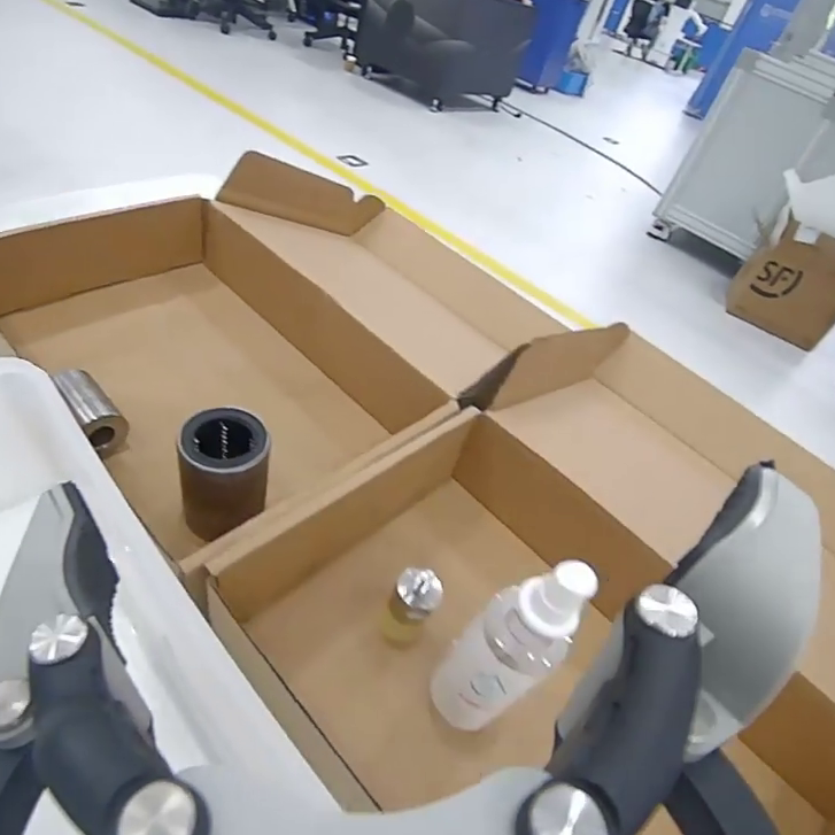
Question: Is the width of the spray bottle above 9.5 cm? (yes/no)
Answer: No

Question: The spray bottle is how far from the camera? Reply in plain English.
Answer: It's roughly 23.0 cm from the lens.

